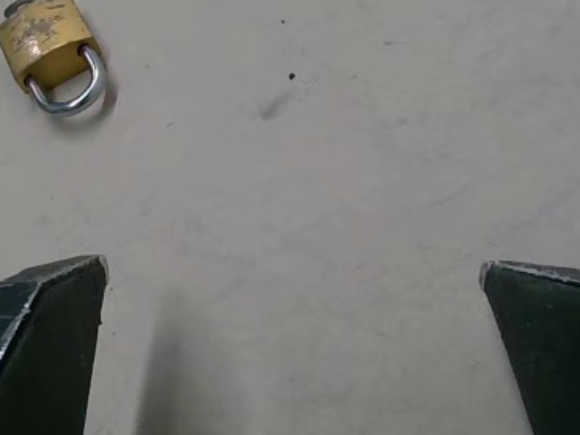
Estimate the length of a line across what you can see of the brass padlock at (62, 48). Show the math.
Actual span ≈ 2.2 cm
Endpoints: (13, 73), (92, 33)
Span in the image = √((92 − 13)² + (73 − 33)²) = 89 px
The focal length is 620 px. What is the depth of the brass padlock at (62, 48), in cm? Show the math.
Distance from the camera = focal length × actual span / span in the image = 620 × 2.2 / 89 = 15.3 cm
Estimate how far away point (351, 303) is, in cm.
12.1
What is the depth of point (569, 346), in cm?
8.0
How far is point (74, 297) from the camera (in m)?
0.086
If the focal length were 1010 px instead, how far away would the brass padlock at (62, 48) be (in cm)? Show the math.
Distance from the camera = focal length × actual span / span in the image = 1010 × 2.2 / 89 = 25.0 cm
